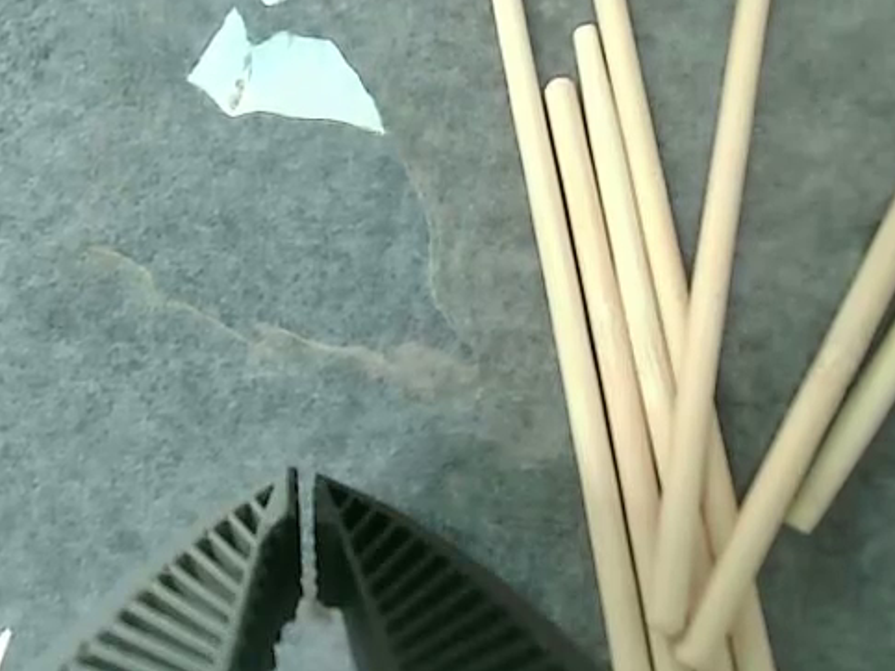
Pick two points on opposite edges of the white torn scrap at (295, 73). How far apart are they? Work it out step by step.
True size ≈ 1.8 cm
Edges: (281, 115), (307, 38)
Apparent size = √((307 − 281)² + (115 − 38)²) = 81 px
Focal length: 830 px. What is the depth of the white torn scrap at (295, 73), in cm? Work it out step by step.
Distance from the camera = focal length × true size ÷ apparent size = 830 × 1.8 ÷ 81 = 18.4 cm
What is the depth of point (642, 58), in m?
0.161
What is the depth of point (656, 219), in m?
0.148
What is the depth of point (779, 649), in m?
0.133
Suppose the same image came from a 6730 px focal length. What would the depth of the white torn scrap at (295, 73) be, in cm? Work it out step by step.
Distance from the camera = focal length × true size ÷ apparent size = 6730 × 1.8 ÷ 81 = 149.6 cm
